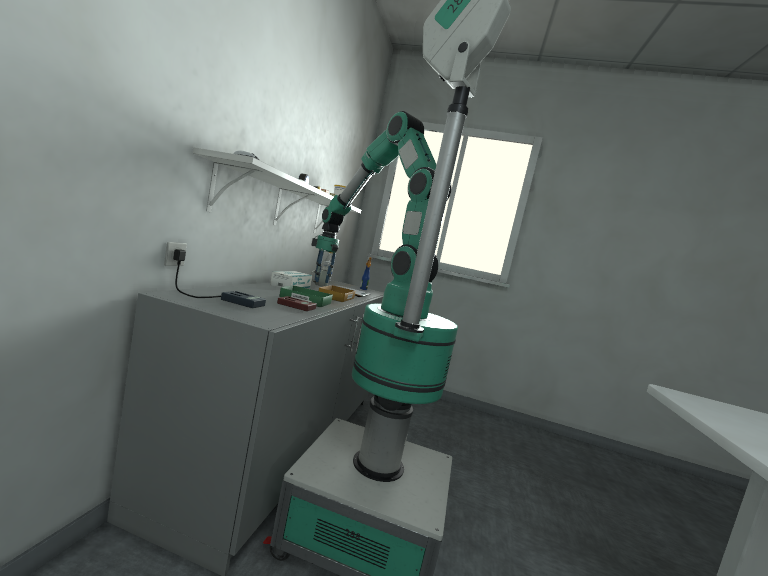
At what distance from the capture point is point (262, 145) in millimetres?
1644

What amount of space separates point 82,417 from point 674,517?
2.833m

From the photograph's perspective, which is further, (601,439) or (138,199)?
(601,439)

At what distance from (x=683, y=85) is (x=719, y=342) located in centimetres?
178.6

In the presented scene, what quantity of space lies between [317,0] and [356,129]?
0.881 meters

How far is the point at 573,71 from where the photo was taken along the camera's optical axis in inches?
104.87

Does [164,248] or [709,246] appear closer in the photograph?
[164,248]

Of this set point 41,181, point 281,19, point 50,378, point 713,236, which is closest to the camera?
point 41,181

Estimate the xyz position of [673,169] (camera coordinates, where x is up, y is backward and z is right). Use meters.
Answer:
(0.824, -2.550, 2.014)

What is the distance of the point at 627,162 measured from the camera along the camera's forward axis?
2.615 meters

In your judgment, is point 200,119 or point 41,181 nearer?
point 41,181

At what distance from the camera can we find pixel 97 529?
123.9 cm

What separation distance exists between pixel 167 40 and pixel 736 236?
3363 millimetres

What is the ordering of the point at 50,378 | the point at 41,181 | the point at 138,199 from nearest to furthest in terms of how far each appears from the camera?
1. the point at 41,181
2. the point at 50,378
3. the point at 138,199

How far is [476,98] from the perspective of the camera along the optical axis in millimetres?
2835

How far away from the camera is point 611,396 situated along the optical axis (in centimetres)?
272.8

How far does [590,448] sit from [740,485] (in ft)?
3.265

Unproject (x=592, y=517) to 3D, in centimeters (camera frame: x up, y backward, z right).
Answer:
(-117.7, -187.9, 106.9)

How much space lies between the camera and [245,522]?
1.179 meters

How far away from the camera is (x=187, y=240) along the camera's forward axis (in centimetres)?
135.2

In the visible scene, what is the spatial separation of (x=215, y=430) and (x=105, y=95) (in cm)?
99.1

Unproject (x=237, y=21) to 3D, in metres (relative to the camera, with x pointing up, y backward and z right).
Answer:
(0.975, -1.341, -0.536)

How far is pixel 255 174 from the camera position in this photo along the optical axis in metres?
1.501
